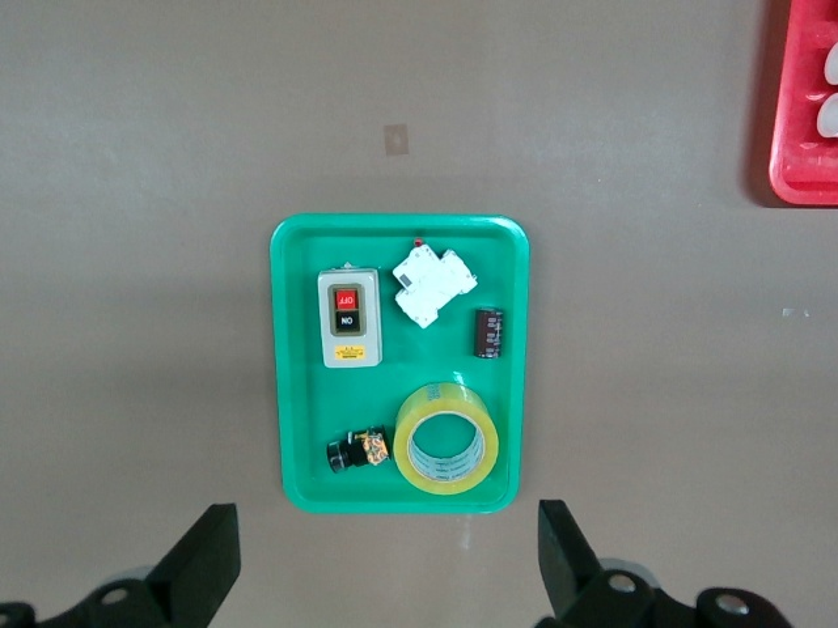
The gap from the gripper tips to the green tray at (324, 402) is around 42.3 centimeters.
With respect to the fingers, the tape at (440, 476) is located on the right.
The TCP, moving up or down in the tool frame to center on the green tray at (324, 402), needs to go 6.7 centimeters down.
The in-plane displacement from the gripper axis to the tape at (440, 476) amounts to 2.8 centimeters right and 14.1 centimeters down.
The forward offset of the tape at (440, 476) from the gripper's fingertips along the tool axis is 37.3 centimeters.
